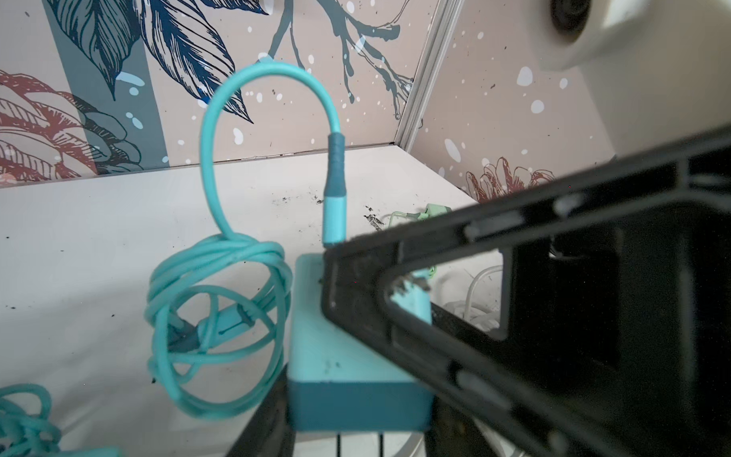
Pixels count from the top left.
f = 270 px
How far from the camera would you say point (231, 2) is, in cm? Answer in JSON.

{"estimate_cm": 37.2}

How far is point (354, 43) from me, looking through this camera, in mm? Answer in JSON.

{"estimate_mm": 533}

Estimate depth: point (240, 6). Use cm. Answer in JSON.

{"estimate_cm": 38.2}

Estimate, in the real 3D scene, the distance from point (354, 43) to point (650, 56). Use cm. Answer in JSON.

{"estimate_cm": 55.9}

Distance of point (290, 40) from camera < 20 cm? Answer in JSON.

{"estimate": false}

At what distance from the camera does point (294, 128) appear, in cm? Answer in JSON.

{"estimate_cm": 54.8}

